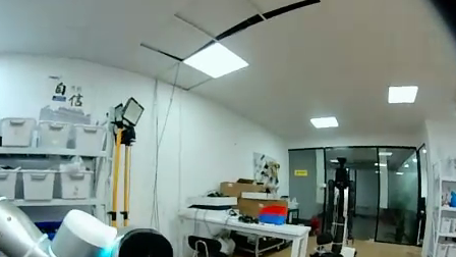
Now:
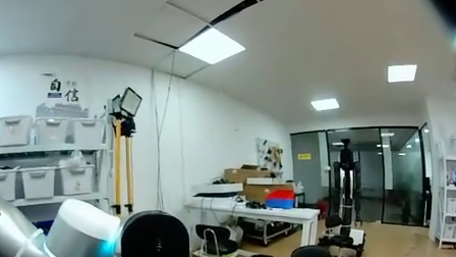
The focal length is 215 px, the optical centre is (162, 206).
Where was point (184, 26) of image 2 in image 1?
[190, 39]
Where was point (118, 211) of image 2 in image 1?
[114, 218]
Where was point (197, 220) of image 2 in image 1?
[191, 231]
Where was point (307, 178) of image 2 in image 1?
[302, 195]
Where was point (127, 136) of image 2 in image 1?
[127, 144]
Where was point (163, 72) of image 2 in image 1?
[166, 83]
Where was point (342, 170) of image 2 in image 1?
[336, 189]
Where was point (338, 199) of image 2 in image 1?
[331, 216]
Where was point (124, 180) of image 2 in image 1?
[121, 187]
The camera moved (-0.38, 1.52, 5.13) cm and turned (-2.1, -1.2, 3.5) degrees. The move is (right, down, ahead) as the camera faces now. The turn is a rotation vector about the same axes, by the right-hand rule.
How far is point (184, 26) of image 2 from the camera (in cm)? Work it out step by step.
In image 1: (190, 39)
Lens distortion: too large to triangulate
Depth by eye ≈ 159.0 cm
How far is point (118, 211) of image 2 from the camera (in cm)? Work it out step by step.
In image 1: (114, 218)
Lens distortion: small
Corrected for the turn = (114, 218) rotated by (2.1, 1.2, -3.5) degrees = (119, 213)
Parallax in y = 213 - 211 = 2 px, too small to triangulate
Depth by eye ≈ 178.0 cm
